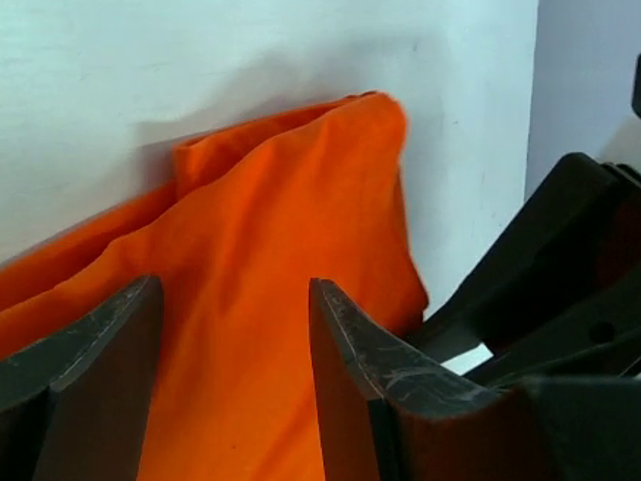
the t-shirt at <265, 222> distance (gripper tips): 3.8 centimeters
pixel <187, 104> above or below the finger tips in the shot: above
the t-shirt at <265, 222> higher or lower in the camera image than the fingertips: higher
